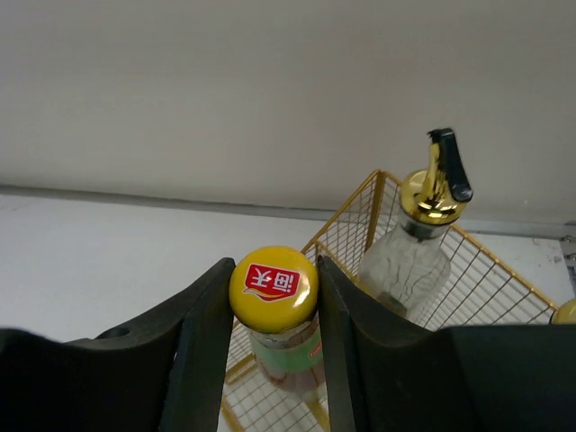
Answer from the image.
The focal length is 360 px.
Operator: What's the z-distance of the spot at x=194, y=224 from the camera? Reply in plain English.
Robot: The spot at x=194, y=224 is at a depth of 58.1 centimeters.
Operator: What's the z-distance of the spot at x=332, y=293 from the camera? Reply in plain English.
Robot: The spot at x=332, y=293 is at a depth of 10.2 centimeters.
Operator: What's the z-distance of the spot at x=283, y=249 from the camera? Reply in plain English.
Robot: The spot at x=283, y=249 is at a depth of 13.2 centimeters.
Operator: What's the z-distance of the spot at x=391, y=412 from the camera? Reply in plain English.
Robot: The spot at x=391, y=412 is at a depth of 5.1 centimeters.
Operator: What's the z-distance of the spot at x=104, y=264 from the camera? Reply in plain English.
Robot: The spot at x=104, y=264 is at a depth of 55.2 centimeters.
Operator: What's the z-distance of the spot at x=220, y=241 from the camera? Reply in plain English.
Robot: The spot at x=220, y=241 is at a depth of 55.7 centimeters.
Operator: What depth does the camera see the spot at x=382, y=166 at? Reply in plain English.
Robot: The spot at x=382, y=166 sits 49.0 centimeters from the camera.
